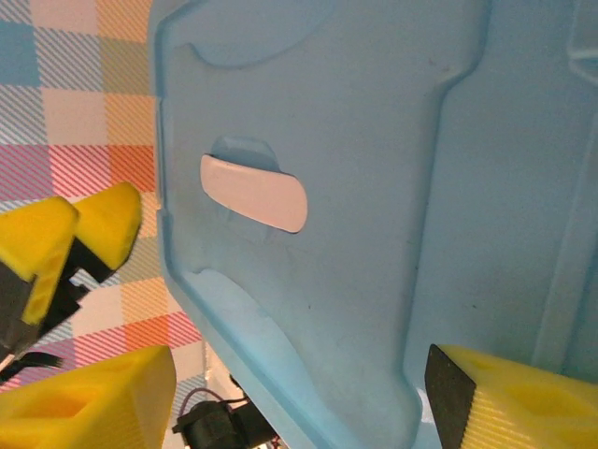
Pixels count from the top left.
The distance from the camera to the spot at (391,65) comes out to 4 inches.
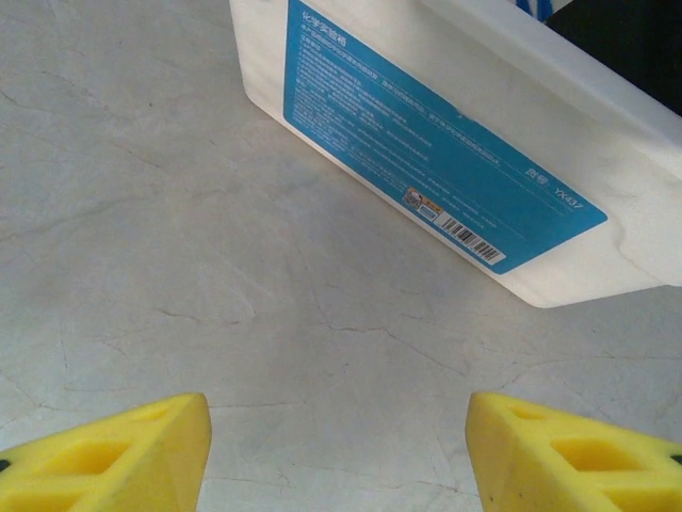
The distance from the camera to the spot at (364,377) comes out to 10 inches.
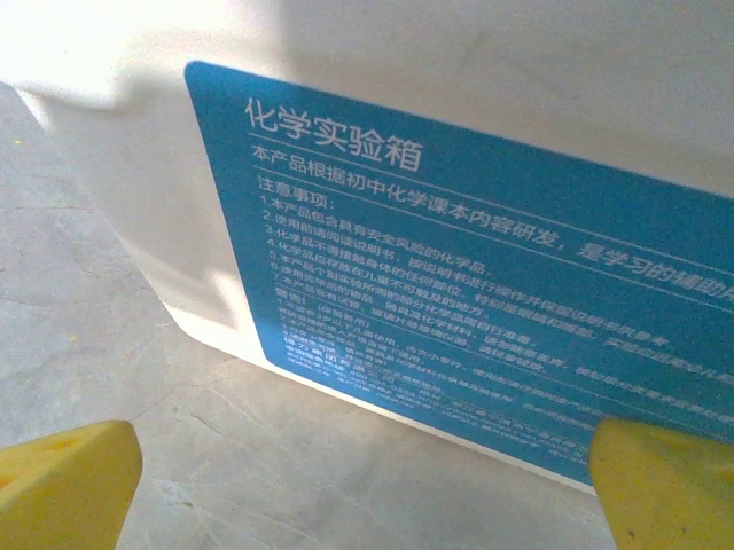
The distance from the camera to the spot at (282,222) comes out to 3 inches.
